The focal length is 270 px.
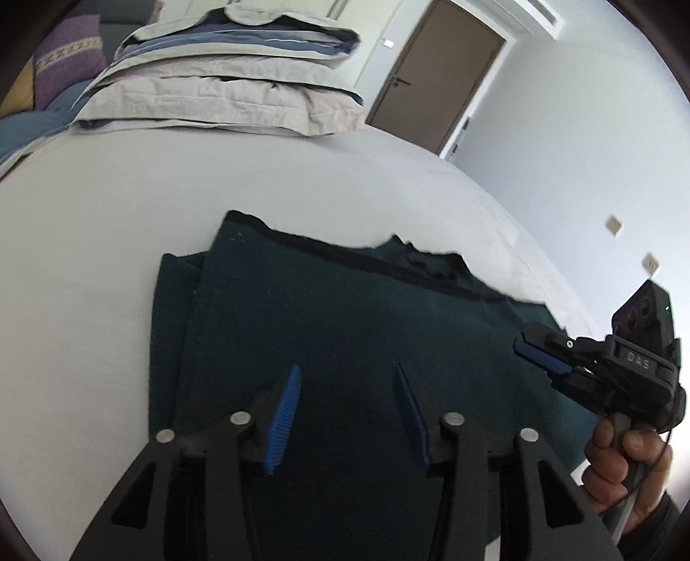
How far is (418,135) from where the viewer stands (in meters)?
2.377

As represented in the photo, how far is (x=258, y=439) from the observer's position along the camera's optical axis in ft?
0.220

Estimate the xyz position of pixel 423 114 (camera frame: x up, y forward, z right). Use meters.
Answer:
(1.929, 2.187, 0.797)

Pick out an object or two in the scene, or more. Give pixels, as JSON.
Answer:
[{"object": "bed", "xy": [108, 268]}]

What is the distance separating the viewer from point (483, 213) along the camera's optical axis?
682 millimetres

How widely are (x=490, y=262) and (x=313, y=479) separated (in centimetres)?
45.7

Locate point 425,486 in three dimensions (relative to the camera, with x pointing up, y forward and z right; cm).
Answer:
(-10.6, 11.7, 4.4)

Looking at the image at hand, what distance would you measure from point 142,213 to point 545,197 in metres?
2.024

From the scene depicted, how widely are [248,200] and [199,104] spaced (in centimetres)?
34.9

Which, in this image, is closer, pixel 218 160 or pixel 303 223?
pixel 303 223

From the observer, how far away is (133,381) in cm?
10.8

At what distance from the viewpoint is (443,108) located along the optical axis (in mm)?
2117

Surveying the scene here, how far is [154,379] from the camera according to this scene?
10.7cm

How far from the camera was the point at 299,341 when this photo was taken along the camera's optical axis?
0.517 feet

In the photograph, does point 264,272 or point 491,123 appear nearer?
point 264,272

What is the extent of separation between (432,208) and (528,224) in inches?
59.80

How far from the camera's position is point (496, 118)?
177.0 centimetres

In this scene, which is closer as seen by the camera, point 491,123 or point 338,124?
point 338,124
